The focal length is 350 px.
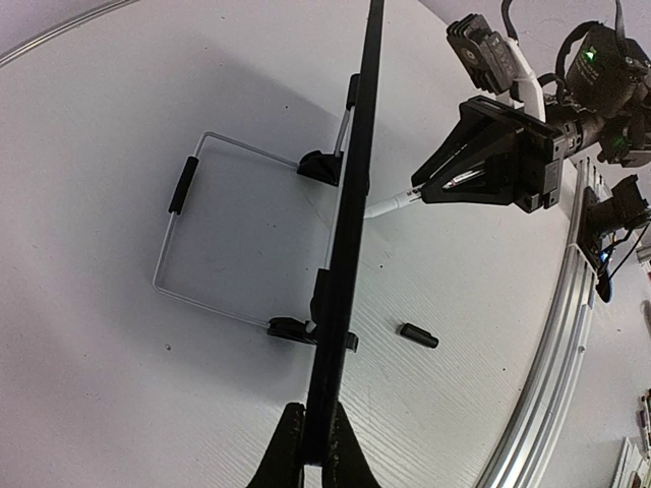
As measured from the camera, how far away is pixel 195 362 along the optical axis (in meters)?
0.243

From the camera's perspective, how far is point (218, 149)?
31.4 cm

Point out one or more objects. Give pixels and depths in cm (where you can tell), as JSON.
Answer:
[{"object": "wire stand", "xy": [188, 239]}, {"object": "whiteboard", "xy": [351, 245], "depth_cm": 7.4}, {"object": "marker", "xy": [392, 203], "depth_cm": 24.8}, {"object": "cap", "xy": [417, 333], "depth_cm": 31.3}]

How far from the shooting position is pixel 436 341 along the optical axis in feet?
1.044

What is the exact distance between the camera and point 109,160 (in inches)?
10.67

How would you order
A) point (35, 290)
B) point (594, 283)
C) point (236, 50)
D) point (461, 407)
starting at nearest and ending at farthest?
point (35, 290)
point (461, 407)
point (236, 50)
point (594, 283)

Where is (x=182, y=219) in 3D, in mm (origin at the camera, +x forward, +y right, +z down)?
(279, -114, -16)

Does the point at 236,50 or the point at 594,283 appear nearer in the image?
the point at 236,50

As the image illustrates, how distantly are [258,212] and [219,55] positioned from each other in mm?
209

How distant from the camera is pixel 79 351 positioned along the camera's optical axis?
21.1cm

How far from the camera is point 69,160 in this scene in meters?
0.256

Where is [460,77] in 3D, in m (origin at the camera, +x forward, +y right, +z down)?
(0.536, 0.255, -0.284)

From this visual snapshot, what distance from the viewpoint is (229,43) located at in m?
0.372

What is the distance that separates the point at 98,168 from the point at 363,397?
1.022 feet

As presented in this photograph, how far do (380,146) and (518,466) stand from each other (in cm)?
41.5

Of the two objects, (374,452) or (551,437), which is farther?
(551,437)

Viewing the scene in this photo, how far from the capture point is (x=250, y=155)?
0.325m

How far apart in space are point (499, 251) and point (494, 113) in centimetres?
23.2
